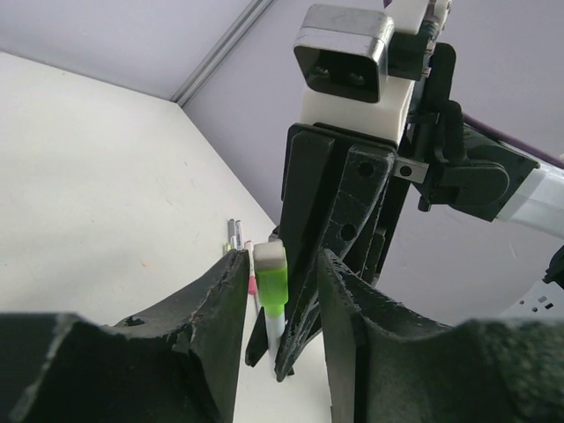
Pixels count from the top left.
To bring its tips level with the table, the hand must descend 22.8 cm.
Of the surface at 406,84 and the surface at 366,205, the surface at 366,205 is lower.
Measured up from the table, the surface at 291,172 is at 24.5 cm.
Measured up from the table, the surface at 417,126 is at 31.5 cm.
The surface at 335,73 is 29.5 cm above the table.
